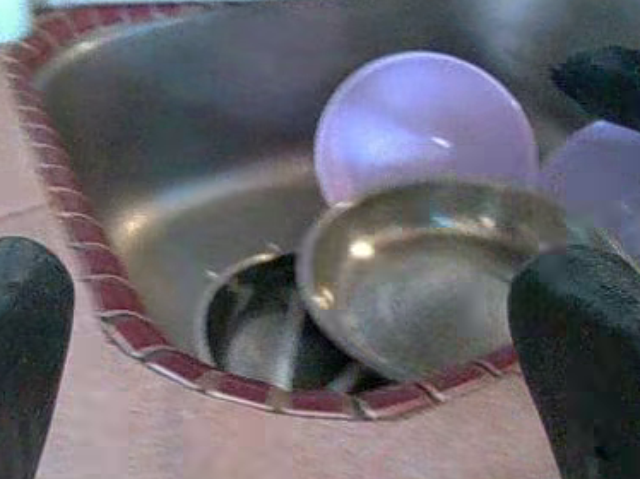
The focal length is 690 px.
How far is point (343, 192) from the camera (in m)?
0.432
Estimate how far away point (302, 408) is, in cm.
19.2
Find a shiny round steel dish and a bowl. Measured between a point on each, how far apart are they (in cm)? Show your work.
Shiny round steel dish: at (406, 267), depth ≈ 37.4 cm
Bowl: at (414, 117), depth ≈ 46.3 cm
Difference in the image plane ≈ 10.4 cm
Depth difference = 46.3 − 37.4 = 8.9 cm
Distance = √(difference in the image plane² + depth difference²) = √(10.4² + 8.9²) = 13.7 cm
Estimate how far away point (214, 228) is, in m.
0.479
